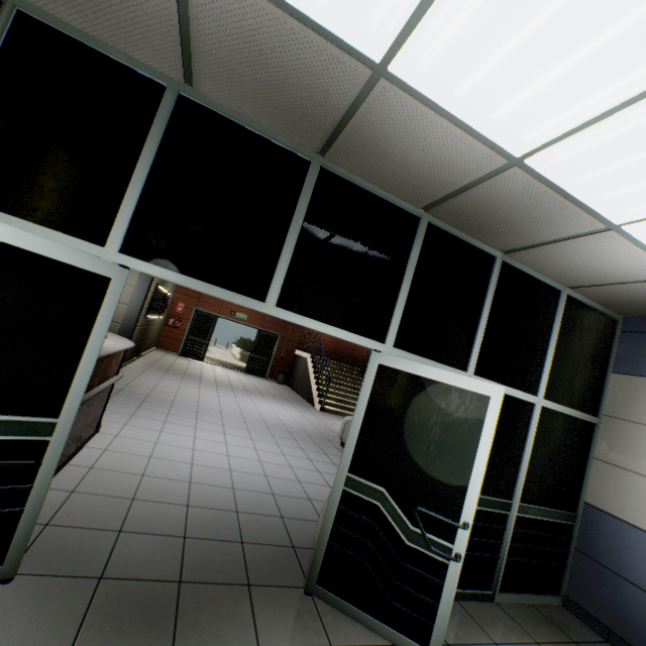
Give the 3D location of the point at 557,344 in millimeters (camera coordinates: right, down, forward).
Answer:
(2549, 236, 3508)

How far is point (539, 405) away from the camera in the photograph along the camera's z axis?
11.1ft

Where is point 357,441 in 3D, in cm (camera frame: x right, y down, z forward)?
(29, 97, 265)

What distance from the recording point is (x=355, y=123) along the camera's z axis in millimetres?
2078

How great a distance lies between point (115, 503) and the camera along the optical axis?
2.91 meters

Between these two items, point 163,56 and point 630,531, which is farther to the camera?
point 630,531

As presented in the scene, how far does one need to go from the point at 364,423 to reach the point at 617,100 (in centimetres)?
240

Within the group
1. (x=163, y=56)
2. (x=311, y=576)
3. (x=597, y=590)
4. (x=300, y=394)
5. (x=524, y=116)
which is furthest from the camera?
(x=300, y=394)

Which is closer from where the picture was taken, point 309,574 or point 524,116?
point 524,116

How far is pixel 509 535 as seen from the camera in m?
3.24

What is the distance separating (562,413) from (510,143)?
120 inches

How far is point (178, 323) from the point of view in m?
14.0

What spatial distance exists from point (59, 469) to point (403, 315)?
140 inches

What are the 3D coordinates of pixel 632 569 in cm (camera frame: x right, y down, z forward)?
(298, 238, 311)

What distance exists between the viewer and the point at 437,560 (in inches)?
91.1

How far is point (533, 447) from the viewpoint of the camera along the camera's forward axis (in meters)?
3.39

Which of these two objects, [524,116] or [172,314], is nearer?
[524,116]

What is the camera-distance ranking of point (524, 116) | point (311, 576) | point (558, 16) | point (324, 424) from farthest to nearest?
point (324, 424)
point (311, 576)
point (524, 116)
point (558, 16)

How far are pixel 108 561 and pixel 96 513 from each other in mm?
604

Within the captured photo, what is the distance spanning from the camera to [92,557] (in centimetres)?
225

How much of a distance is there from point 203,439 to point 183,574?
2912 millimetres

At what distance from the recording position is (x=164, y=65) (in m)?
2.08

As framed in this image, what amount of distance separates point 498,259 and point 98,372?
13.8 ft
